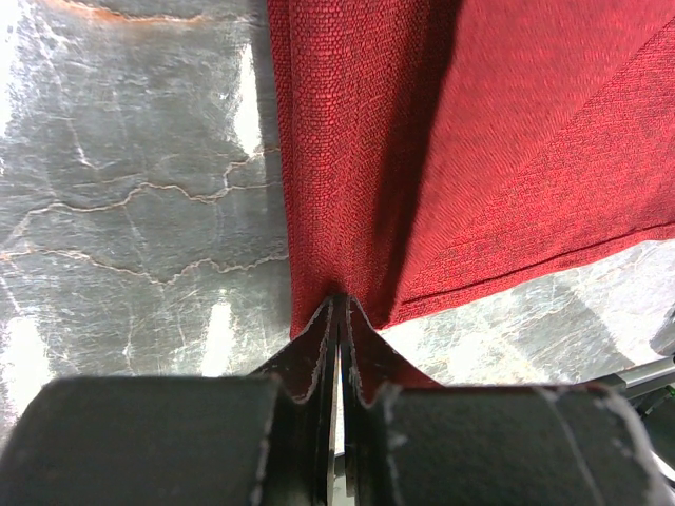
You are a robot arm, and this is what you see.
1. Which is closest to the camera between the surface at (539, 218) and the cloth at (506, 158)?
The cloth at (506, 158) is nearer.
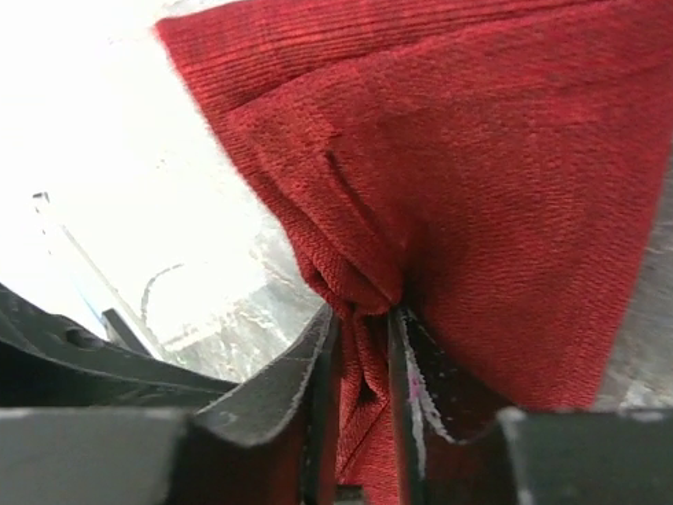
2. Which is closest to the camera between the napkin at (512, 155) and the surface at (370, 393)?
The napkin at (512, 155) is nearer.
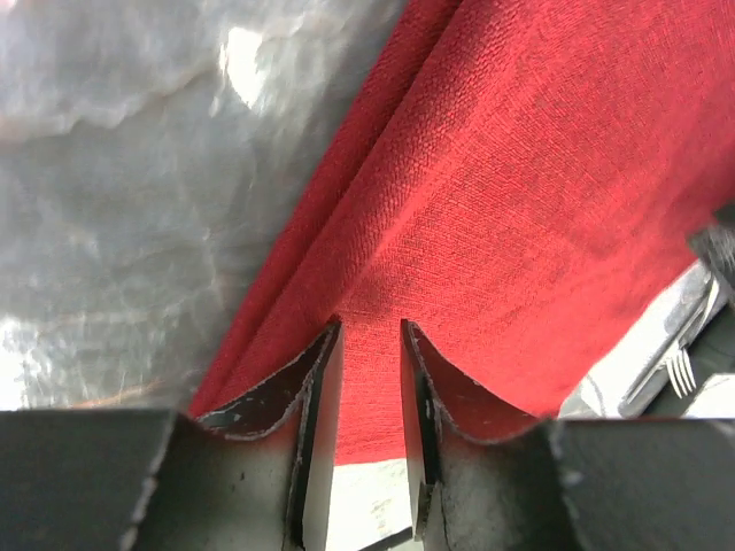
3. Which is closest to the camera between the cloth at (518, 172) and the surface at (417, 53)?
The surface at (417, 53) is nearer.
